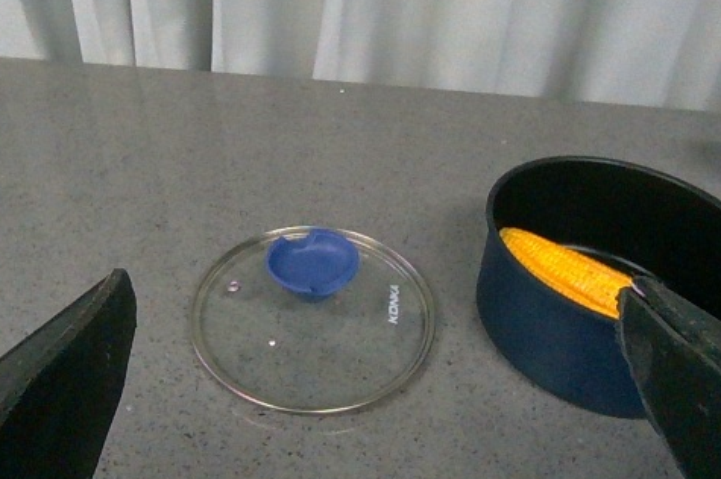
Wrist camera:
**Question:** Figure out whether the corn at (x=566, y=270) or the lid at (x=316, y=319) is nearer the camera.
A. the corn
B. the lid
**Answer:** A

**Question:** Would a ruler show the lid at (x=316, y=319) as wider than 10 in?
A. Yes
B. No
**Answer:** B

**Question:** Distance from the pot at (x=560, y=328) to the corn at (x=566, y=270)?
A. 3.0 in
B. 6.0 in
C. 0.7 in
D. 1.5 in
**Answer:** D

